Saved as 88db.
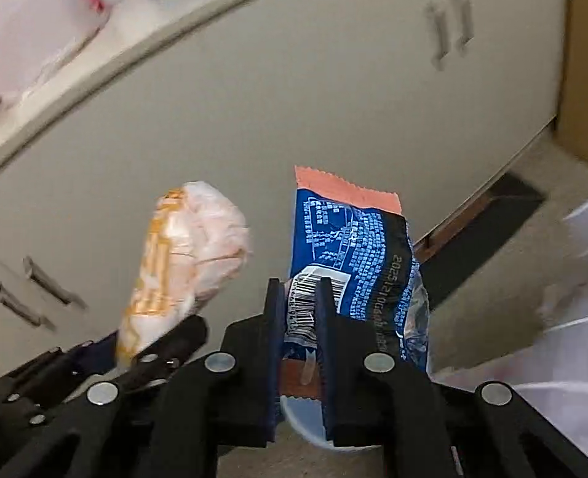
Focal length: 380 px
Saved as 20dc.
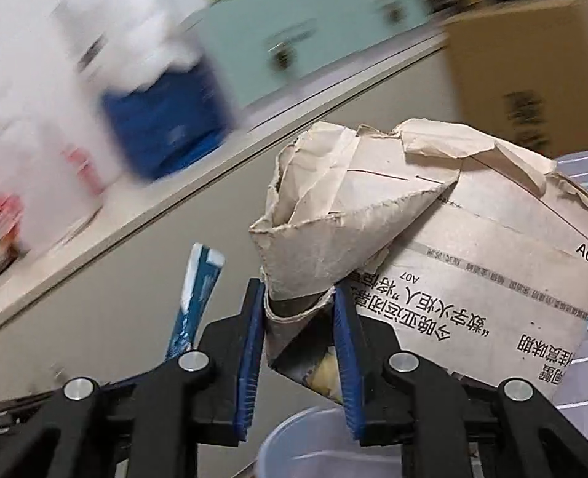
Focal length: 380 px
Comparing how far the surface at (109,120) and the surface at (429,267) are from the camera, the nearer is the surface at (429,267).
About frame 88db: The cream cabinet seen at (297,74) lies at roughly 49.3 centimetres from the camera.
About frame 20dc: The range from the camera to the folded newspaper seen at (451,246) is 11.6 centimetres.
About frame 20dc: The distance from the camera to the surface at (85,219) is 68.2 centimetres.
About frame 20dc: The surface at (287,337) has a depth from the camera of 11.8 centimetres.
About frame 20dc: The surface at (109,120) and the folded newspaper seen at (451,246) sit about 84.8 centimetres from each other.
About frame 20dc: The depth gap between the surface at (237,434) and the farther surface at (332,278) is 4.8 centimetres.
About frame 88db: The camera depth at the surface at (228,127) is 49.6 centimetres.
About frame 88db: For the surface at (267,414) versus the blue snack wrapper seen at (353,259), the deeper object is the blue snack wrapper seen at (353,259).
